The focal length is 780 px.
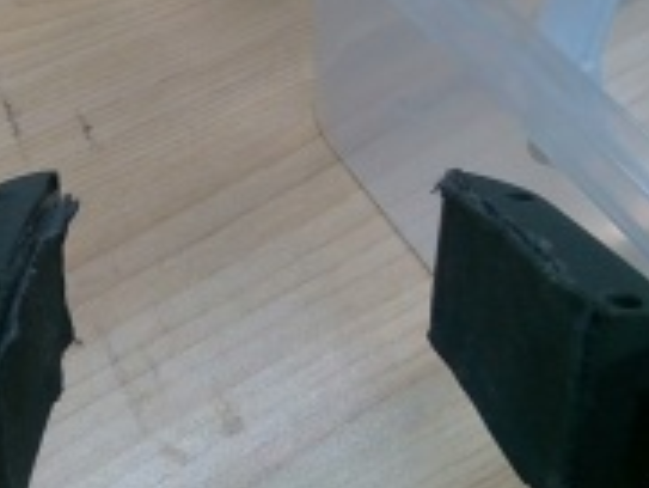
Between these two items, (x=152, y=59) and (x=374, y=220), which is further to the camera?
(x=152, y=59)

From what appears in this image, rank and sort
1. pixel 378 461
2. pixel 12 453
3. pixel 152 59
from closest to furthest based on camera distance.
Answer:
pixel 12 453 < pixel 378 461 < pixel 152 59

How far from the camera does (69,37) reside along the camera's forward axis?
249 millimetres

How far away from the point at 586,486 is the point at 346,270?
0.135 metres

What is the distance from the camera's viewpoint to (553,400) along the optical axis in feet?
0.279

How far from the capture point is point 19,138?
0.764ft

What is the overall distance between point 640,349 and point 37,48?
22.2 cm

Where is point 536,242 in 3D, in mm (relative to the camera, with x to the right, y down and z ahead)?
(22, 0, 91)

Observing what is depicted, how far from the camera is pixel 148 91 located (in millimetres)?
241

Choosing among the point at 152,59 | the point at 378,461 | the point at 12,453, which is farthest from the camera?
the point at 152,59

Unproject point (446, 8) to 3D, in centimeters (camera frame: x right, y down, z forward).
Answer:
(2.0, -3.9, 13.2)

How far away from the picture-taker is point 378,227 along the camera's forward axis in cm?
22.3

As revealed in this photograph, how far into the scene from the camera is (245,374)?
0.671 feet

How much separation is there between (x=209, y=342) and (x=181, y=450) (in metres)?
0.029

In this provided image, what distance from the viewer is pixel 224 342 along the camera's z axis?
20.8cm

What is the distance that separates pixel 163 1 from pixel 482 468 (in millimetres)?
173

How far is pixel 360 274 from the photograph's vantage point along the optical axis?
21.7cm

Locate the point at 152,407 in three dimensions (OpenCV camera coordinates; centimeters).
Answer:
(-4.5, 4.2, 20.0)

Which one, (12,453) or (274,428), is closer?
(12,453)

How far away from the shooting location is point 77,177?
0.745ft

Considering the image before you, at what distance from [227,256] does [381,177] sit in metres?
0.047

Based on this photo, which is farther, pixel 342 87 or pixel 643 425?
pixel 342 87
